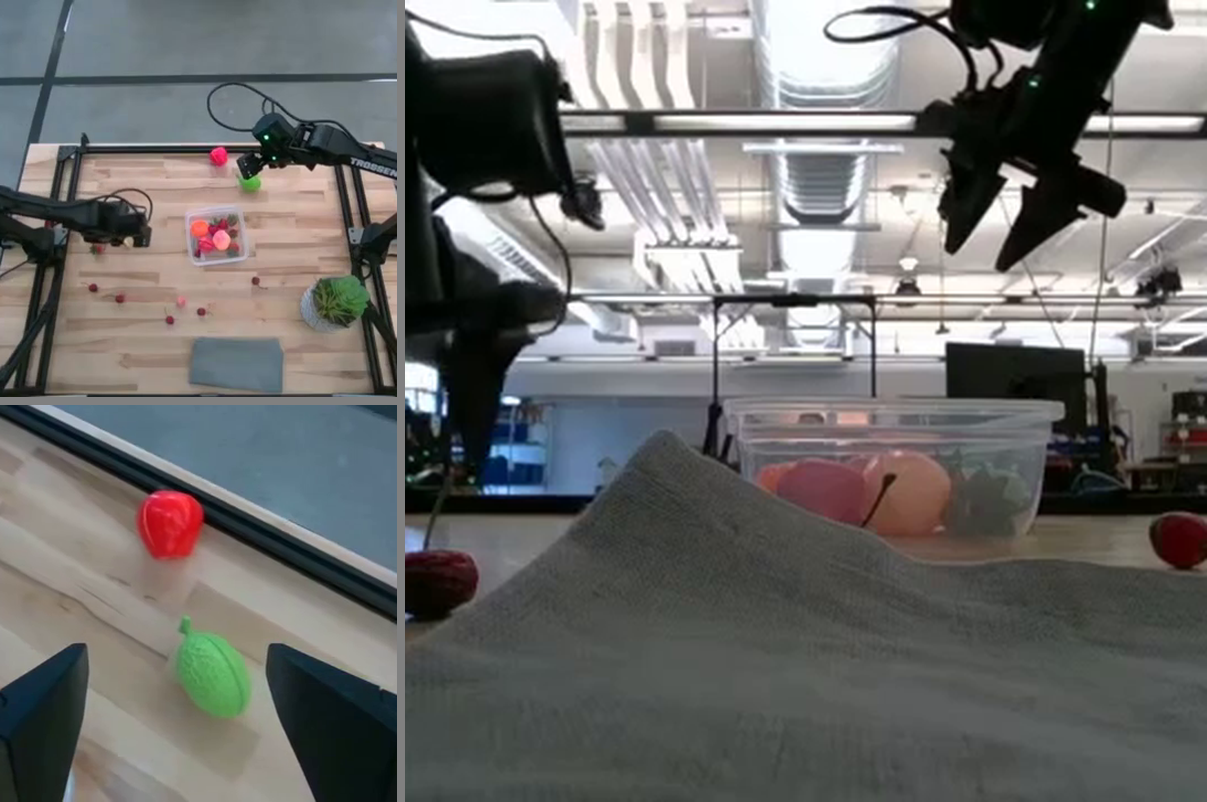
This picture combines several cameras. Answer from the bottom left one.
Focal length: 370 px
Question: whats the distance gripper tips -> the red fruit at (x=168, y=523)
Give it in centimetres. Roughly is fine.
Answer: About 22 centimetres

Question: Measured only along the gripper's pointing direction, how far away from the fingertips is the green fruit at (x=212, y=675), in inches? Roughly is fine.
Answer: About 6 inches

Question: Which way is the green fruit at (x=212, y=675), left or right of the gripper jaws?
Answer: Right

